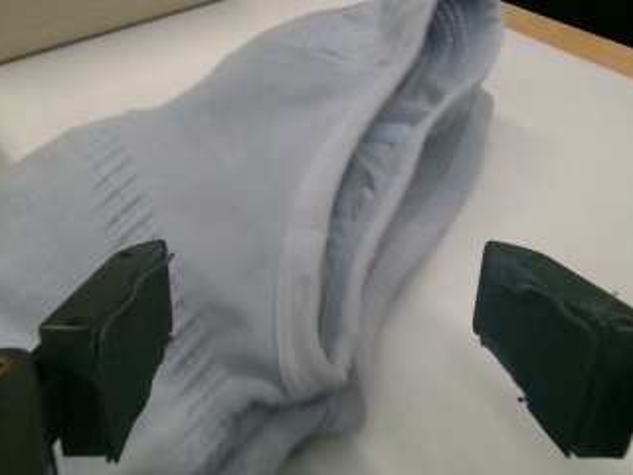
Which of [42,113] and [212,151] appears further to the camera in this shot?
[42,113]

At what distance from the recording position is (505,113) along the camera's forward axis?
265 millimetres

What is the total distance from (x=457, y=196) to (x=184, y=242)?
0.133 m

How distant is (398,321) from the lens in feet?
0.550

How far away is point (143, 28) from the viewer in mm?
315

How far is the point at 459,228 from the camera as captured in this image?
201 mm

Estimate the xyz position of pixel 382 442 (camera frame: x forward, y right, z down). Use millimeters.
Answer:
(139, 21, 66)

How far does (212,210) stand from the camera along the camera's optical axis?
0.156 meters

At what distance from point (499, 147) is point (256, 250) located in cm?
16.3

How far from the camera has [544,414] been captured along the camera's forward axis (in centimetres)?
8.0

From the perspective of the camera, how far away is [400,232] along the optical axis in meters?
0.190

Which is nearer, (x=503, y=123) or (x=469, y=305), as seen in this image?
(x=469, y=305)

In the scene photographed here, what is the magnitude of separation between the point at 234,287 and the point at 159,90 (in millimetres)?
179

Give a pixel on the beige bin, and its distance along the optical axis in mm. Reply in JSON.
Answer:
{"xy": [36, 26], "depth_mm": 268}

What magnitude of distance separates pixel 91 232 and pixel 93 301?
93mm

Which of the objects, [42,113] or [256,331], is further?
[42,113]

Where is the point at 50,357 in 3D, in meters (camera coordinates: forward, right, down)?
(0.063, -0.041, 0.018)

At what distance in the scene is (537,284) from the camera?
3.21 inches
